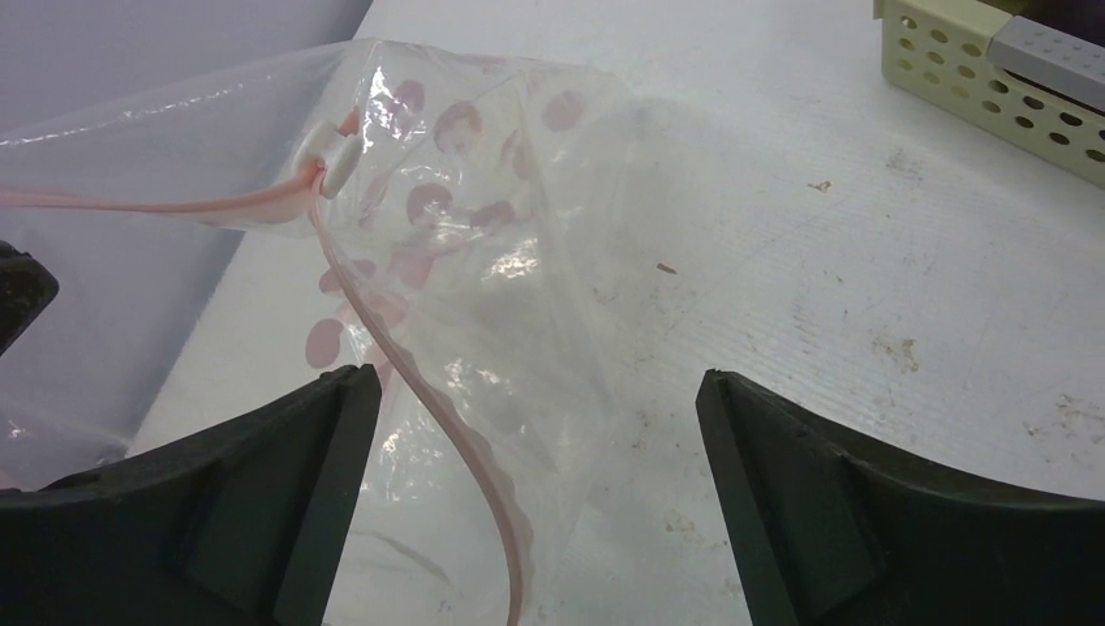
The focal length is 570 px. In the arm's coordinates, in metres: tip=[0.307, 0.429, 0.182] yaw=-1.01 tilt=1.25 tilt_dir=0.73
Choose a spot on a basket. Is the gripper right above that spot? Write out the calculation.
Basket: pixel (941, 33)
Where the gripper would land: (692, 444)
Offset right in the picture ≈ 0.134 m
Offset up in the picture ≈ 0.157 m
Picture right, in the arm's axes = (cos(yaw), sin(yaw)) = (cos(-1.01), sin(-1.01)) = (0.532, -0.847)
Picture up, in the arm's axes = (-sin(yaw), cos(yaw)) = (0.847, 0.532)
Move = offset right × picture right + offset up × picture up = 0.134 × (0.532, -0.847) + 0.157 × (0.847, 0.532) = (0.204, -0.030) m
Target = tip + move = (0.307, 0.429) + (0.204, -0.030) = (0.511, 0.399) m
Distance to move = √(0.204² + (-0.030)²) = 0.206 m
Lined up (within 0.02 m)? 0.206 ≥ 0.02, so no
